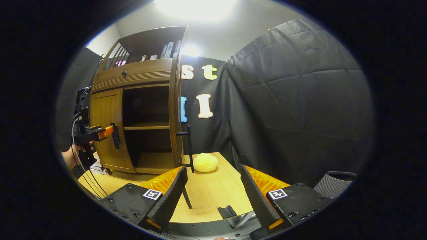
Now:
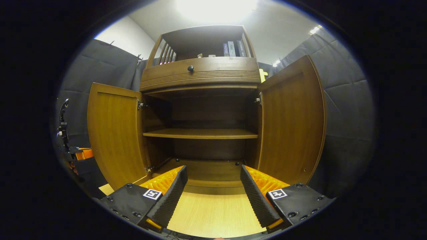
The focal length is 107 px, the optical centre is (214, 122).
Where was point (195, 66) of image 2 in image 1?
[128, 70]
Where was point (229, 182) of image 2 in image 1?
[161, 168]
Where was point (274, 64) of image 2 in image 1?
[226, 60]
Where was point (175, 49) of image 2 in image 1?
[129, 49]
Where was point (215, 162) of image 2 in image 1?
[155, 152]
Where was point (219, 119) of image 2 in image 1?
[154, 113]
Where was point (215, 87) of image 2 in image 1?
[138, 87]
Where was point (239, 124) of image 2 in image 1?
hidden
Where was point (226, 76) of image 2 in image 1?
[146, 77]
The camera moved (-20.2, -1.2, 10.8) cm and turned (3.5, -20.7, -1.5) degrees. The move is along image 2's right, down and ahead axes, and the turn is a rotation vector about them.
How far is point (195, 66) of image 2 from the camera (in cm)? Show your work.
Same point in image 1: (128, 70)
Lens distortion: too large to triangulate
Estimated depth ≈ 40.4 cm
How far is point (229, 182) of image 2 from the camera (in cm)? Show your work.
Same point in image 1: (161, 168)
Lens distortion: too large to triangulate
Estimated depth ≈ 47.2 cm
